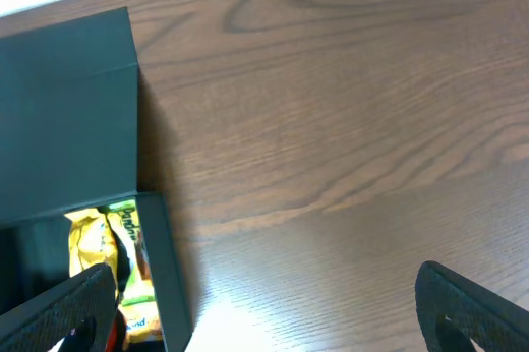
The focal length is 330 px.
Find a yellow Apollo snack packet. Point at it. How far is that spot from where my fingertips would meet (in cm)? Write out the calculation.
Where the fingertips would meet: pixel (259, 288), depth ~ 9.5 cm
Yellow Apollo snack packet: pixel (93, 245), depth ~ 37.1 cm
Forward = object depth - fingertip depth = 37.1 - 9.5 = 27.6 cm
Right of the fingertips ~ -18.9 cm
Down from the fingertips ~ 5.4 cm
Straight-line distance = sqrt(forward**2 + right**2 + down**2) = sqrt(27.6**2 + (-18.9)**2 + 5.4**2) = 33.9 cm
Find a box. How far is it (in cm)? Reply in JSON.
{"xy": [52, 167], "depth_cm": 35.5}
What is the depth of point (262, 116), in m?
0.411
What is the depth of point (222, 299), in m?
0.403
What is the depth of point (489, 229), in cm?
39.7
